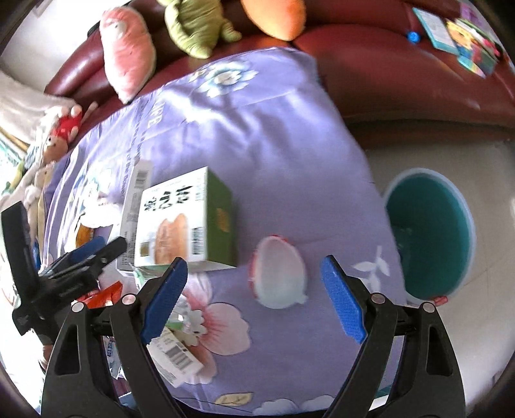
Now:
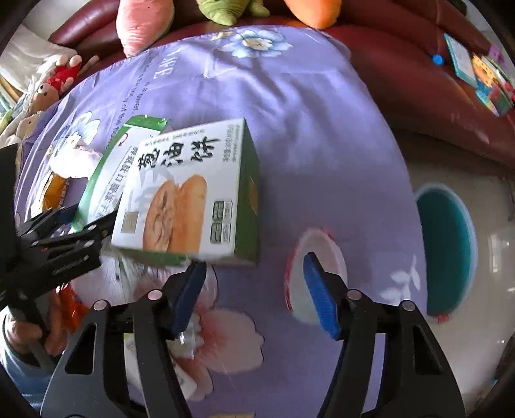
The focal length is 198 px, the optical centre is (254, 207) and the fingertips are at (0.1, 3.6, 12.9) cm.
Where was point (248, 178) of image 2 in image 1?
[215, 209]
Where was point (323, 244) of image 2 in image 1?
[280, 246]
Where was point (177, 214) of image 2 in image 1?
[172, 240]
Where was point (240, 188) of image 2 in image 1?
[208, 218]
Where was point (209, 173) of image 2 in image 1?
[188, 211]
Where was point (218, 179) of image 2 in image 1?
[193, 214]
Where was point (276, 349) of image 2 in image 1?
[259, 332]
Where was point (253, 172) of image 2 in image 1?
[221, 203]
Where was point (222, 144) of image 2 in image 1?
[194, 189]
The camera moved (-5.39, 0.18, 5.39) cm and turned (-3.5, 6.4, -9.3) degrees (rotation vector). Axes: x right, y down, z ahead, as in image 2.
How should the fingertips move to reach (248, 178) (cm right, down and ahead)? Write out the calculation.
In image 1: (215, 209)
Lens distortion: small
Corrected for the turn = (215, 209) rotated by (3.5, -6.4, 9.3) degrees = (193, 188)
Parallax in x = 193 - 248 = -55 px
Pixels from centre = 193 - 254 = -61 px
Depth = (focal length · move right - pixels from centre · move ahead) / parallax = (198 · (-5.39) - (-61) · 5.39) / (-55) = (-1067.22 - (-328.79)) / (-55) = -738.43 / (-55) = 13.4 cm
Right of the camera = (x - centre x) · depth / focal length = (248 - 254) · 13.4 / 198 = -0.4 cm
Down from the camera = (y - centre y) · depth / focal length = (178 - 207) · 13.4 / 198 = -2.0 cm
Offset = (right, down, depth) - fingertips = (-0.4, -2.0, 13.4) - (0.1, 3.6, 12.9) = (-0.5, -5.6, 0.5) cm
If I closed now, would that point be between the fingertips? no
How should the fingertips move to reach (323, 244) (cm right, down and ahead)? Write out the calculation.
In image 1: (280, 246)
Lens distortion: small
Corrected for the turn = (280, 246) rotated by (3.5, -6.4, 9.3) degrees = (252, 235)
Parallax in x = 252 - 323 = -71 px
Pixels from centre = 252 - 254 = -2 px
Depth = (focal length · move right - pixels from centre · move ahead) / parallax = (198 · (-5.39) - (-2) · 5.39) / (-71) = (-1067.22 - (-10.78)) / (-71) = -1056.44 / (-71) = 14.9 cm
Right of the camera ≈ 5.5 cm
Down from the camera ≈ 3.0 cm
Offset = (right, down, depth) - fingertips = (5.5, 3.0, 14.9) - (0.1, 3.6, 12.9) = (5.4, -0.6, 2.0) cm
If I closed now, would that point be between the fingertips? no
